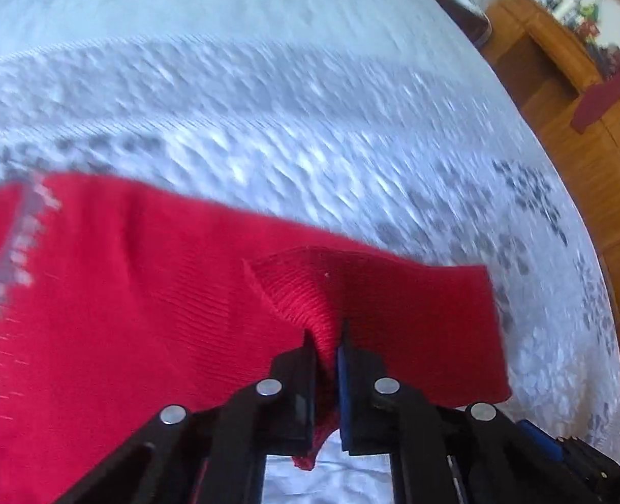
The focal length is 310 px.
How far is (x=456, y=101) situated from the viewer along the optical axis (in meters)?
0.43

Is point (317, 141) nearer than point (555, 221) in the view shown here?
Yes

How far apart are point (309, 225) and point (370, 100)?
0.20 metres

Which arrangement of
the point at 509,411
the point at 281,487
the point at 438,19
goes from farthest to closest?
the point at 438,19, the point at 509,411, the point at 281,487

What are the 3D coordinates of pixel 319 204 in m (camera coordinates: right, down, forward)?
(0.008, -0.041, 0.269)

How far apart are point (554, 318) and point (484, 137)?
0.29 metres

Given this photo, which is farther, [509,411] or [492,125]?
[492,125]

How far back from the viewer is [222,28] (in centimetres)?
34.3

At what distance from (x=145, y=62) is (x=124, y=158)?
150 mm

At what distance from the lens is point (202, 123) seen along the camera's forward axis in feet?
0.90

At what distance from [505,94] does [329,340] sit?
0.77 meters

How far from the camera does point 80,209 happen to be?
204mm

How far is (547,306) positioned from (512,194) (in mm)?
165

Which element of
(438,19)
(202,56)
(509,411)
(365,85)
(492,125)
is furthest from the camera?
(438,19)

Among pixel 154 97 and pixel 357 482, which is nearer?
pixel 357 482

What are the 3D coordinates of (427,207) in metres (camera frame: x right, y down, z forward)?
(0.120, -0.045, 0.304)

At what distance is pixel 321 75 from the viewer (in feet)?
1.15

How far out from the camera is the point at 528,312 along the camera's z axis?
0.29m

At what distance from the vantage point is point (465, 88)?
0.47m

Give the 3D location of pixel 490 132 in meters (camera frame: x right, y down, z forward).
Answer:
(0.294, -0.195, 0.429)

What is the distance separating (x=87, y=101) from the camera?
0.803 feet

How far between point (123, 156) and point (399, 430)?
11.31 inches

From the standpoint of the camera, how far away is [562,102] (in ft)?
3.88
